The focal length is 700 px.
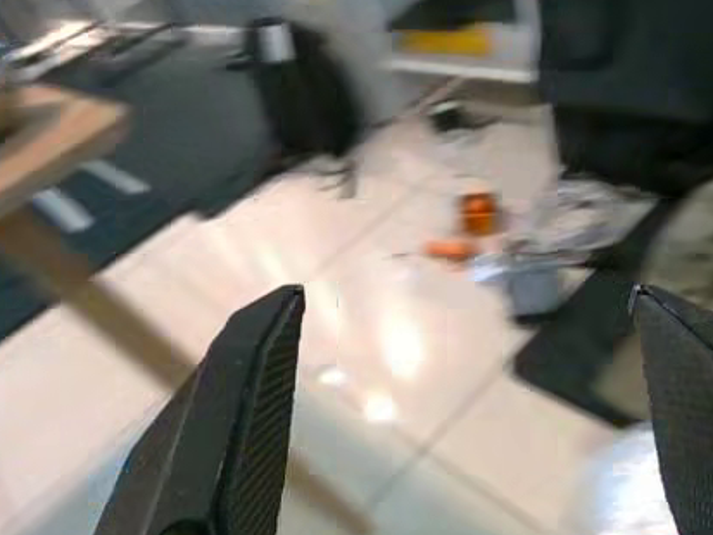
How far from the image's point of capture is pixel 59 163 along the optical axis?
24.38 inches

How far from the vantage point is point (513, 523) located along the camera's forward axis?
966 millimetres

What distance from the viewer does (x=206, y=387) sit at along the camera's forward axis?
8.2cm

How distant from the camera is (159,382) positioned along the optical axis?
2.753 ft

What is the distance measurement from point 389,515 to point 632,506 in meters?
0.43

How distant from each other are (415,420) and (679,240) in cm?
54.0

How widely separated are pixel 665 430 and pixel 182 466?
0.215ft

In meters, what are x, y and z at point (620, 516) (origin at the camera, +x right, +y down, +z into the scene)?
(0.268, 0.252, 0.713)

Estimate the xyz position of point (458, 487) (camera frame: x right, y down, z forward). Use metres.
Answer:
(0.150, 0.321, 1.043)

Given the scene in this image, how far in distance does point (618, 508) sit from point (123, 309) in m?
0.57

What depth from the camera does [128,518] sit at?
2.76 inches

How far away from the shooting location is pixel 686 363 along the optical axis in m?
0.09

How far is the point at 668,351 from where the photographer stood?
9.6cm

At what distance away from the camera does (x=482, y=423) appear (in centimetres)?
111.3

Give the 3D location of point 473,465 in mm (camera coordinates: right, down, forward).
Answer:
(176, 294, 1060)

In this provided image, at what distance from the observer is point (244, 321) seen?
94mm

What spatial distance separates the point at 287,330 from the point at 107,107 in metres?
0.63

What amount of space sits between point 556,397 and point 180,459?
1.09 meters
